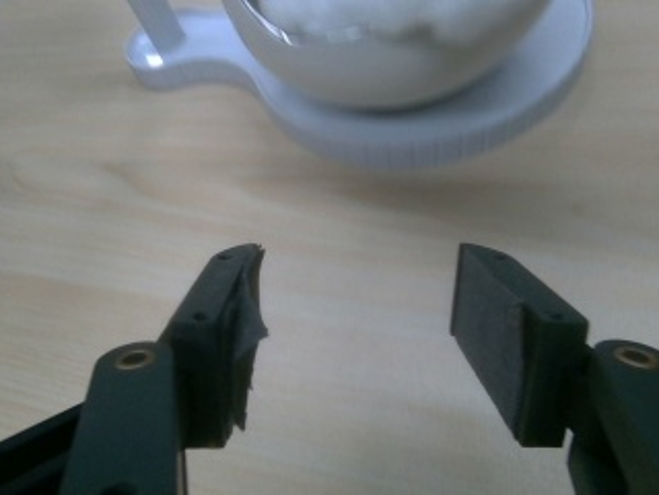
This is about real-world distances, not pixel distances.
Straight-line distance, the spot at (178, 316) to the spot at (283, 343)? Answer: around 99 mm
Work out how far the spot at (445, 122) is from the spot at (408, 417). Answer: around 119 mm
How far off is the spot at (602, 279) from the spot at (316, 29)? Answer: around 130 mm
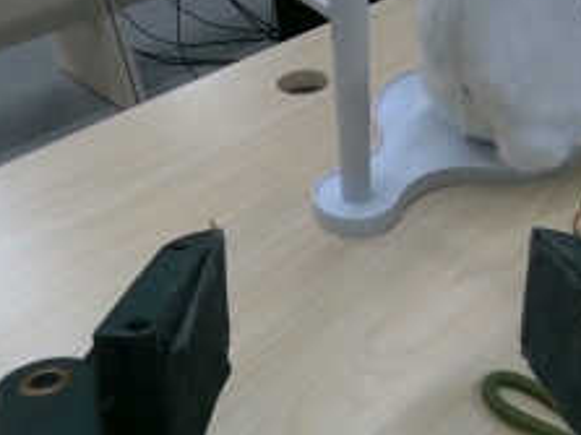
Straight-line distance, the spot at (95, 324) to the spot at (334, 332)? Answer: around 134 mm
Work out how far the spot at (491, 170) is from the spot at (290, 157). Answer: around 147 mm
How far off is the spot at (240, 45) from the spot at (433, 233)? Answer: around 1759 mm
